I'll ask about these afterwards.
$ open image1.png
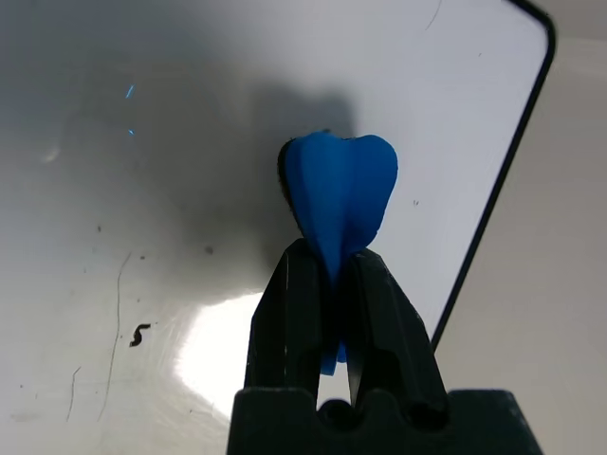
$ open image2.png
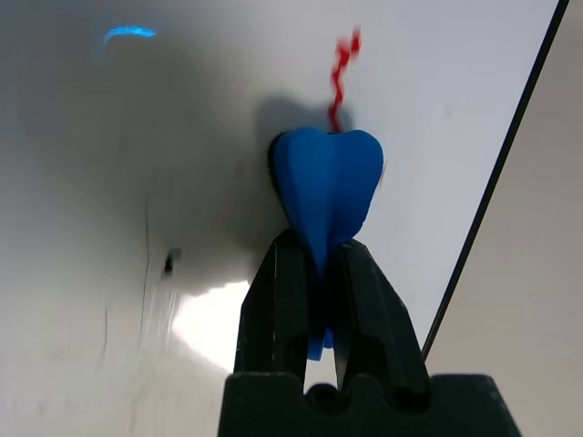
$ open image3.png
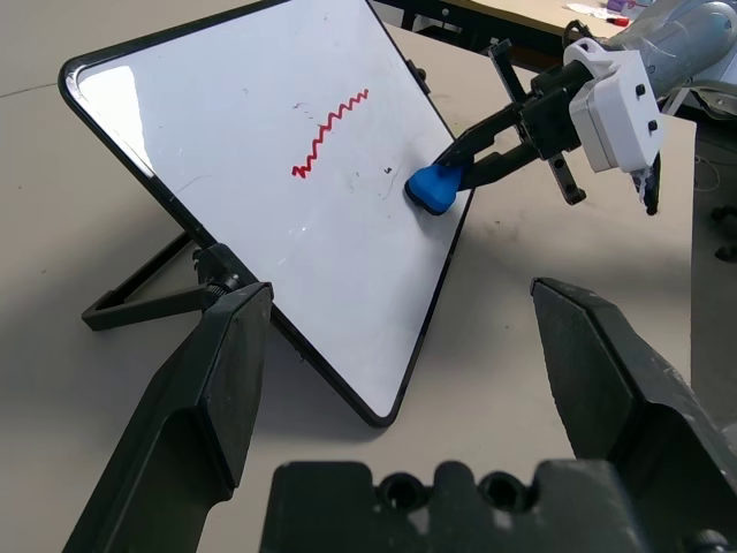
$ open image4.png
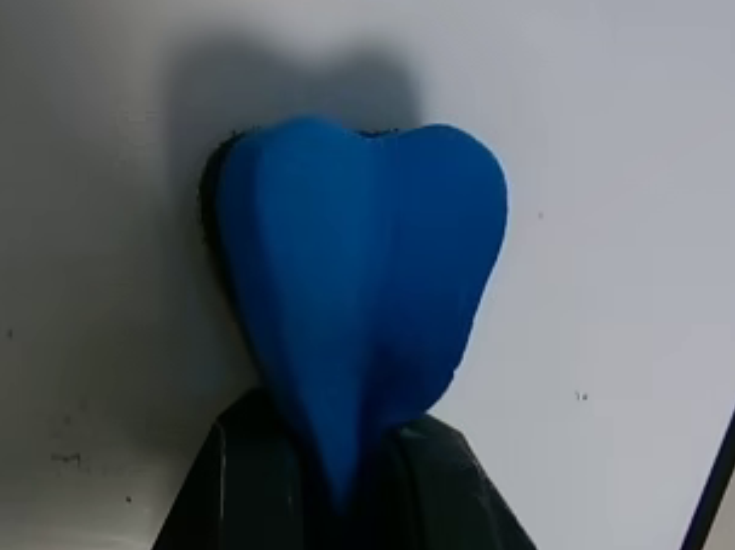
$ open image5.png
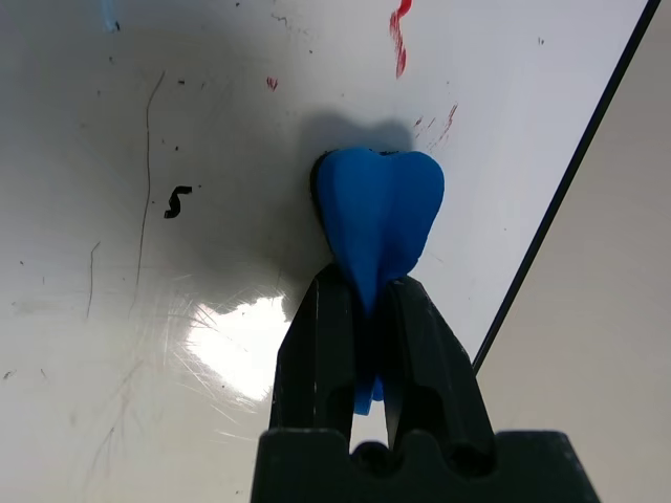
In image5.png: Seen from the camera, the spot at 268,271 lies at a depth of 127 millimeters.
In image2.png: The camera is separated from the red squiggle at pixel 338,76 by 119 millimeters.
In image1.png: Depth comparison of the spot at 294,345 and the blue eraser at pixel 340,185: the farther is the blue eraser at pixel 340,185.
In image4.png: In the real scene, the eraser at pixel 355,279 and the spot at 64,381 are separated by 41 millimeters, point to point.
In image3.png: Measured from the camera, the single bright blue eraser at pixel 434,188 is 179 millimeters away.
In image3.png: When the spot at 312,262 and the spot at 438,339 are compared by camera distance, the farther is the spot at 438,339.
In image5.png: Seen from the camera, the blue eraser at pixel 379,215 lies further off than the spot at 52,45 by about 30 millimeters.
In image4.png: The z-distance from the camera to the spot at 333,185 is 109 millimeters.
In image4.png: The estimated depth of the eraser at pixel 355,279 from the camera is 110 millimeters.
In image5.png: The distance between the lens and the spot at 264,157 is 109 millimeters.
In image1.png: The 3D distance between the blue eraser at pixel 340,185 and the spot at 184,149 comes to 50 millimeters.
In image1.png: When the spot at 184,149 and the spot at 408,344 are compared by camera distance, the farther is the spot at 184,149.
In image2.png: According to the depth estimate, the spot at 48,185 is 91 millimeters from the camera.
